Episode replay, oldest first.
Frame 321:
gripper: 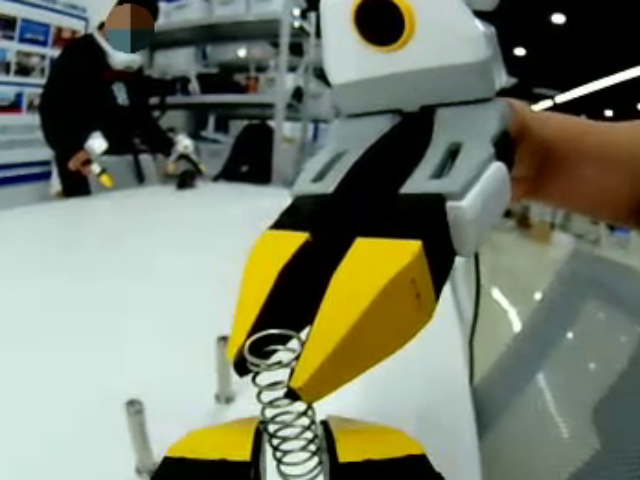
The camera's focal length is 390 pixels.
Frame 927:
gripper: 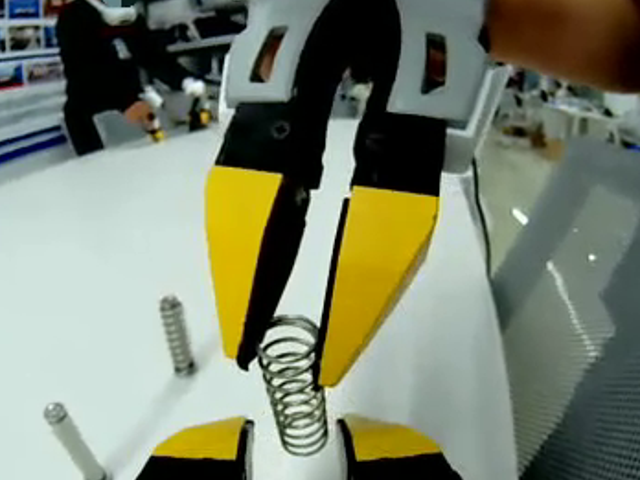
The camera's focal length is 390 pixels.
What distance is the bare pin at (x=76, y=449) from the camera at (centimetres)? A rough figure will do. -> Approximately 14 centimeters
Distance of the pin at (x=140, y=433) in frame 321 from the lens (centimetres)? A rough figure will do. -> Approximately 19 centimeters
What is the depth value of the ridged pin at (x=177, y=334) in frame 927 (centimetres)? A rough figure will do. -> Approximately 23 centimeters
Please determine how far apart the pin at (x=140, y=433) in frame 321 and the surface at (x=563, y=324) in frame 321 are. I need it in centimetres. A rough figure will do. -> Approximately 32 centimeters
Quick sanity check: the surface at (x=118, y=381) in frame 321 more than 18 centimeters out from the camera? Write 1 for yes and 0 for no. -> 1
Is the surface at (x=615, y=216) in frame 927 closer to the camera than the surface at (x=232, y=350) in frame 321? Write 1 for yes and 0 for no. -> 0
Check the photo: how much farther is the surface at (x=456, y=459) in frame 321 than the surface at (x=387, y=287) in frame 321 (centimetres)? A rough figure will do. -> Approximately 15 centimeters
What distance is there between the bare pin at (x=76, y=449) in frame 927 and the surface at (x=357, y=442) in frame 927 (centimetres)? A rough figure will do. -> Approximately 14 centimeters
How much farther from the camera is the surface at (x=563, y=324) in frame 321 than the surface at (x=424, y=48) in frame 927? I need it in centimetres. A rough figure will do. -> 18 centimeters
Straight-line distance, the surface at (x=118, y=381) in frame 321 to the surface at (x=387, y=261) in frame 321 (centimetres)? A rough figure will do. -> Approximately 30 centimeters
